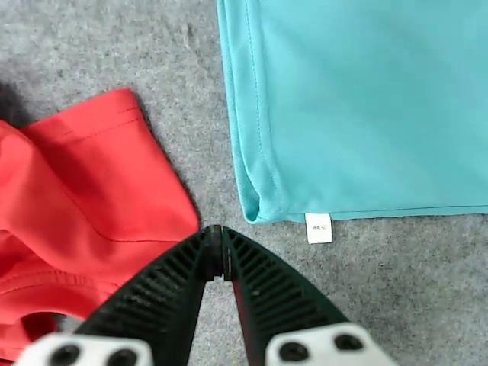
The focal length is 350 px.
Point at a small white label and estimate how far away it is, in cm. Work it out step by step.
Position in the image: (317, 229)
Opposite edges: (318, 214), (318, 242)
Span in pixels = 242 - 214 = 28 px
Actual span ≈ 1.8 cm
Distance from the camera = focal length * actual span / span in pixels = 350 * 1.8 / 28 = 22.5 cm
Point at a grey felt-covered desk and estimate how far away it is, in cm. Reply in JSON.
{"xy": [91, 46], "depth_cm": 19.6}
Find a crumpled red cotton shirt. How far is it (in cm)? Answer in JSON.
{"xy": [83, 198], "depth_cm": 20.3}
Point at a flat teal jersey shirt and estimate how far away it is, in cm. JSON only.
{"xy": [366, 106], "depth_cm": 20.0}
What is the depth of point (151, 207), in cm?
20.4
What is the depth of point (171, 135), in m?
0.204
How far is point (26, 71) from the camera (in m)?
0.198
